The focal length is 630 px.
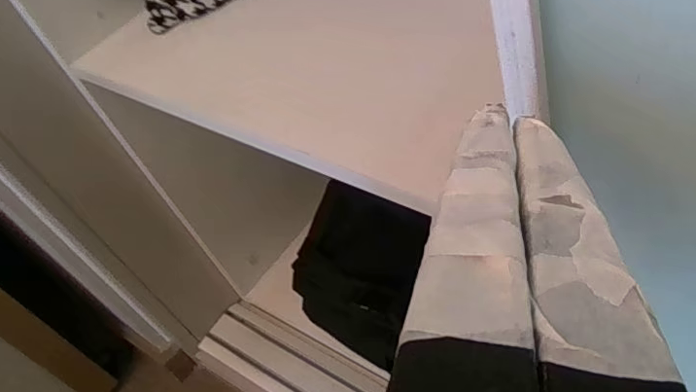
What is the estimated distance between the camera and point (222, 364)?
989mm

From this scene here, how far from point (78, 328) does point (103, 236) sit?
30.0cm

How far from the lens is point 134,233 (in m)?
0.869

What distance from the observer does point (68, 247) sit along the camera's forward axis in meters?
0.853

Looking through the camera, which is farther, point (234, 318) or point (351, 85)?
point (234, 318)

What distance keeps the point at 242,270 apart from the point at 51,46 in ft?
1.451

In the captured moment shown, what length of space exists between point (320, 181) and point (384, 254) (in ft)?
0.783

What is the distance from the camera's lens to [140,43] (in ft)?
2.304

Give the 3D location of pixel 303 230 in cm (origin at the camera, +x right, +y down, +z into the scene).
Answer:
(-7.0, 5.7, 108.9)

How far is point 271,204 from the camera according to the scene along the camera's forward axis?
40.12 inches

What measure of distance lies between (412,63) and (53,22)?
1.302ft

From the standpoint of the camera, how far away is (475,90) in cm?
49.1

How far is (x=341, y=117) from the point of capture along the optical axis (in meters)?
0.519

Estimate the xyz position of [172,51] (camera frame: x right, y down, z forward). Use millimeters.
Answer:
(-177, -150, 673)

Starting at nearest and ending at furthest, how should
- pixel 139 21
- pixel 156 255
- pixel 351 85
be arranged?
pixel 351 85 → pixel 139 21 → pixel 156 255

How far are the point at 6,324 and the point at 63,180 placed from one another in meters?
0.251

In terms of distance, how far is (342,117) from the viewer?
20.41 inches

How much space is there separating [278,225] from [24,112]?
42.0cm

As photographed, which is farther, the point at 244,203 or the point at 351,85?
the point at 244,203

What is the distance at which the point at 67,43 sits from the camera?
712mm

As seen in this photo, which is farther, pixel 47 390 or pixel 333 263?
pixel 47 390

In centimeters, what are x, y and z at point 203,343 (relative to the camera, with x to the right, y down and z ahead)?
(-21.5, 22.6, 101.6)

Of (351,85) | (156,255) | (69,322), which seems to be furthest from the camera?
(69,322)
